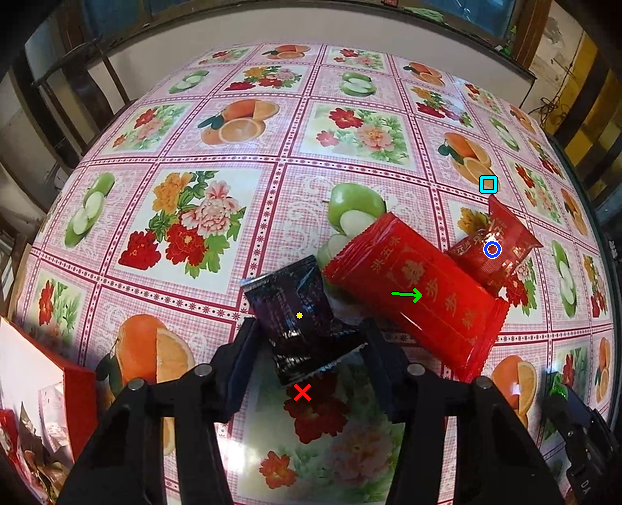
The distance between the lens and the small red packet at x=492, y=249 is 12cm.
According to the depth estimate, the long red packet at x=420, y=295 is 12cm from the camera.
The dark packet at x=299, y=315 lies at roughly 12cm from the camera.
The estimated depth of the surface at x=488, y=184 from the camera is 18cm.
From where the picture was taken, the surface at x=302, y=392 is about 11cm away.
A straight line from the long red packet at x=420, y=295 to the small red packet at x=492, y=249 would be 6cm long.
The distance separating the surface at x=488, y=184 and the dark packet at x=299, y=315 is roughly 22cm.
